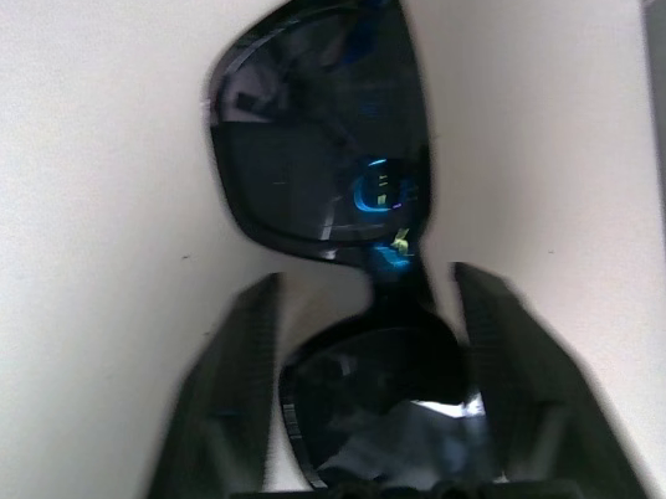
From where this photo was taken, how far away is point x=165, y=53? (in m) approx. 0.12 meters
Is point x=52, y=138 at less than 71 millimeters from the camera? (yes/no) no
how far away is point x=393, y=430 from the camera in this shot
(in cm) approx. 12 centimeters
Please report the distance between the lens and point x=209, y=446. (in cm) approx. 8 centimeters
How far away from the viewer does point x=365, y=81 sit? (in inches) approx. 5 inches
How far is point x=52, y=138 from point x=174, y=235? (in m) approx. 0.04 meters
